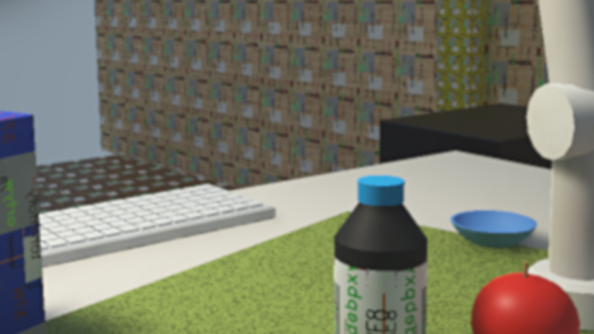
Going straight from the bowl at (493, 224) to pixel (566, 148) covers 26.9 centimeters.
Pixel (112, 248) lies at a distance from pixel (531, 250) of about 39.3 centimeters.
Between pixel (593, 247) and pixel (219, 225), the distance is 38.0 centimeters.
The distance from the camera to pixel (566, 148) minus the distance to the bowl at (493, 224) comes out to -26.0 centimeters.
